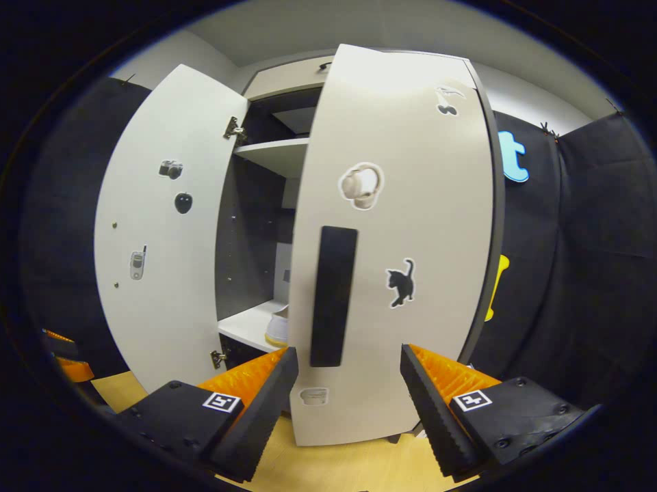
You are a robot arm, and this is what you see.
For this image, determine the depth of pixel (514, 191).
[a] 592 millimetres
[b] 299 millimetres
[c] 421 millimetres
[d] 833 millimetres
[a] 592 millimetres
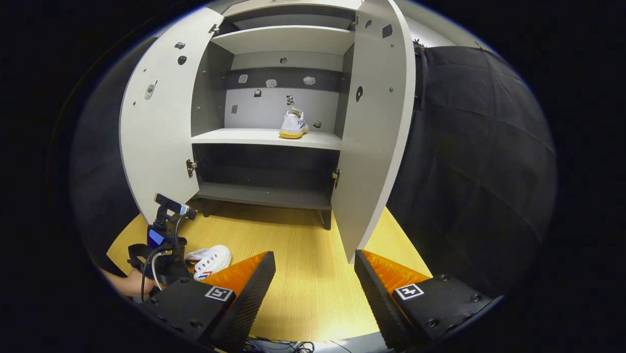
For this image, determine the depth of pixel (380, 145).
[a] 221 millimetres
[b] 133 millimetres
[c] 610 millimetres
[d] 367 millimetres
[a] 221 millimetres
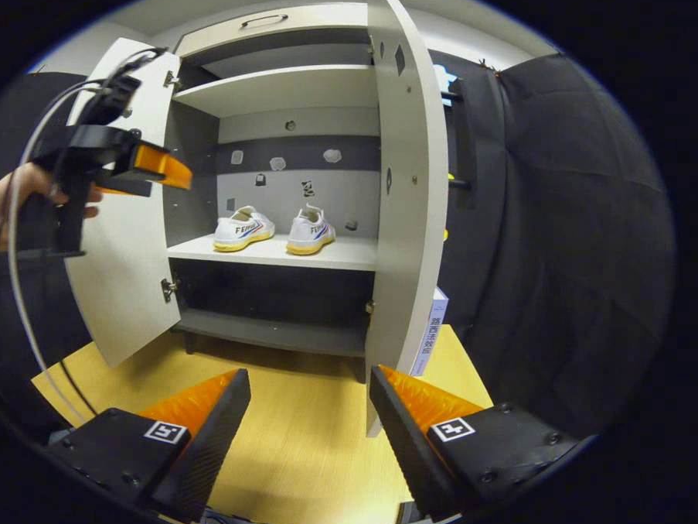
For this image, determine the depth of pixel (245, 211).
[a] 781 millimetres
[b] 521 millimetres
[b] 521 millimetres
